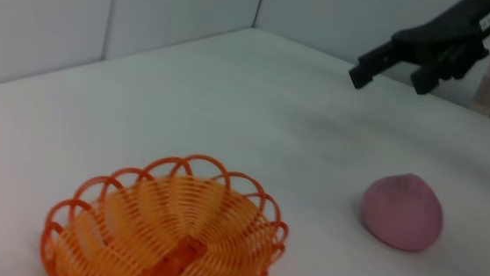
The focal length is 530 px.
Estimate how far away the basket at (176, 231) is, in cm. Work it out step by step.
True size ≈ 16.1 cm
Edge pixels: (46, 223), (283, 223)
Apparent size = 283 − 46 = 237 px
Depth = focal length × true size ÷ apparent size = 530 × 16.1 ÷ 237 = 36.0 cm
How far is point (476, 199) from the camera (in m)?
0.539
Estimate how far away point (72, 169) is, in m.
0.416
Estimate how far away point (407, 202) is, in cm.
41.6
